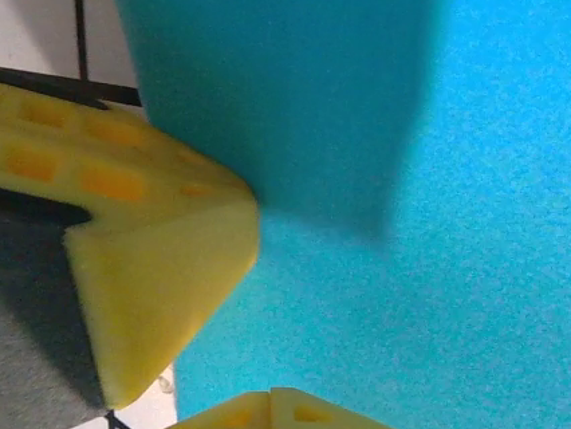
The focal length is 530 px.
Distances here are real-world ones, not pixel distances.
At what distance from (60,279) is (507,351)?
6.4 cm

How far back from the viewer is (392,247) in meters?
0.086

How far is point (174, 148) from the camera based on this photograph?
0.102m

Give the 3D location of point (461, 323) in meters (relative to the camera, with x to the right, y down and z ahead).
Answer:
(0.027, 0.017, 0.082)

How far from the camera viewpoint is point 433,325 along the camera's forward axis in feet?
0.278

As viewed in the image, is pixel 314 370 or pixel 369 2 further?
pixel 314 370

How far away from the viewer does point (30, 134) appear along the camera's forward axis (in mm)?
82

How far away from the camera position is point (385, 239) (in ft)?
0.283

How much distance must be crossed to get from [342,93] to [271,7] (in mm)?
19

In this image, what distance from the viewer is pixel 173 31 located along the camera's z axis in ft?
0.339

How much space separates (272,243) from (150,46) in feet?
0.157

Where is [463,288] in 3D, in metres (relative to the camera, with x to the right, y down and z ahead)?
(0.026, 0.011, 0.080)

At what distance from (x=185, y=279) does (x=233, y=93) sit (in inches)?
1.41

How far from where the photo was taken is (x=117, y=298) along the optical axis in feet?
0.239

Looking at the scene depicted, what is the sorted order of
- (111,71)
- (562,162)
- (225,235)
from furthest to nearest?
(111,71) > (225,235) > (562,162)

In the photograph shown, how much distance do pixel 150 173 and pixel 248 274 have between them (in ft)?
0.105

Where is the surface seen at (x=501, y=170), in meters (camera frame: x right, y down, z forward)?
(0.029, -0.006, 0.073)

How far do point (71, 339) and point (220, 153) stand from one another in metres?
0.046

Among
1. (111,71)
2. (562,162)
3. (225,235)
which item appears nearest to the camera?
(562,162)

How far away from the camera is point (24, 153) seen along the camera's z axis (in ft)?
0.259

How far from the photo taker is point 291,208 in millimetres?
96

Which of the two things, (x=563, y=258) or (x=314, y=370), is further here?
(x=314, y=370)

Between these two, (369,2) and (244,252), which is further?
(244,252)
